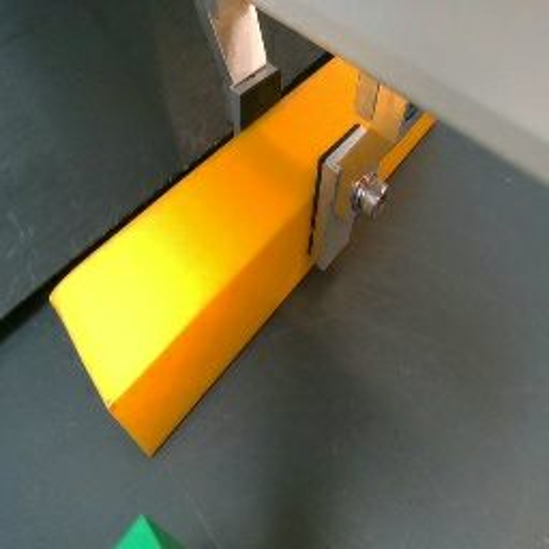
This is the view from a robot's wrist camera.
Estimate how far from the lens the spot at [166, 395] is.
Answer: Around 10.2 centimetres.
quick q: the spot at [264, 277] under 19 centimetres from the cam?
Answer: yes
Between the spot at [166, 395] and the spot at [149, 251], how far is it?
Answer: It comes to 3.4 centimetres.
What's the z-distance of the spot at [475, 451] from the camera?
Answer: About 11.0 centimetres.
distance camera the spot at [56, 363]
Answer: About 13.4 centimetres from the camera.
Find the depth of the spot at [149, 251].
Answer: About 10.5 centimetres from the camera.
